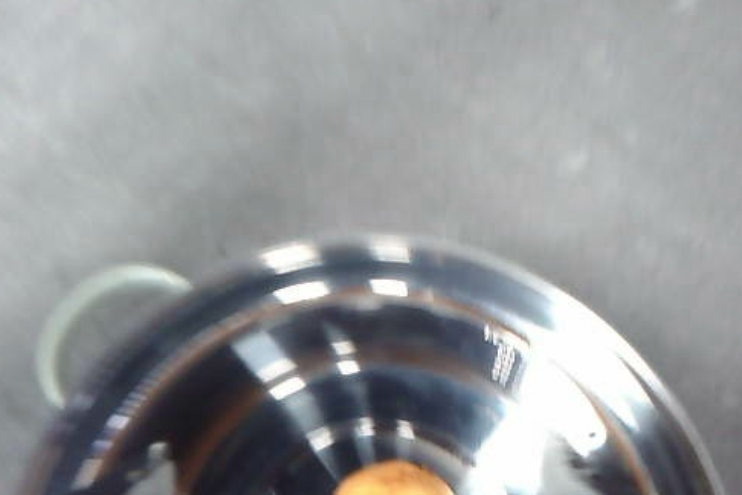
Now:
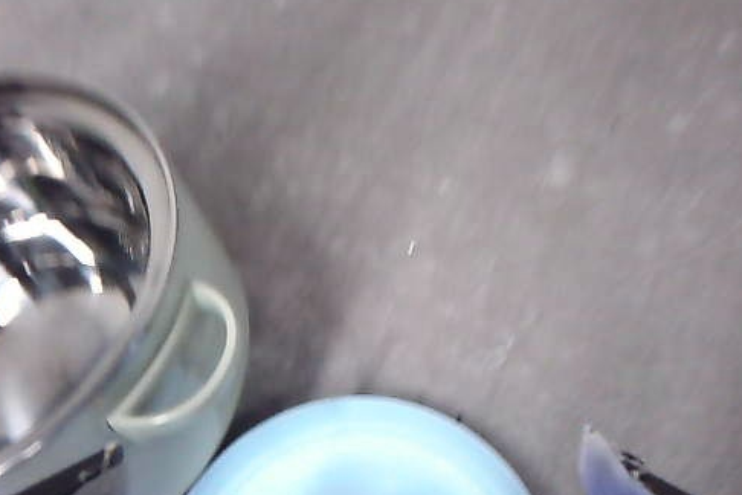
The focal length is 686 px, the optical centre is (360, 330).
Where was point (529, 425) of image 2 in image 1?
out of view
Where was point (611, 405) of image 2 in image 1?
out of view
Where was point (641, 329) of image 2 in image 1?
out of view
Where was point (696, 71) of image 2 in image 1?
out of view
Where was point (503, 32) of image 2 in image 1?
out of view
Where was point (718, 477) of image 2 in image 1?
out of view
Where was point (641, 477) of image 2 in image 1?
on the gripper
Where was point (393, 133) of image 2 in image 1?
out of view
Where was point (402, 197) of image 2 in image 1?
out of view
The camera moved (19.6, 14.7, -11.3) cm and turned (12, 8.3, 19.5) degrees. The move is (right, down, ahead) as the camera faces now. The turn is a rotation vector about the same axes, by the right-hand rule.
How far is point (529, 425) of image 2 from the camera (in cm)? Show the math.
Same point in image 1: out of view, so can't triangulate
Depth ≈ 38.0 cm
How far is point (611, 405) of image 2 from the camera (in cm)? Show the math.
Same point in image 1: out of view, so can't triangulate
Depth ≈ 37.9 cm
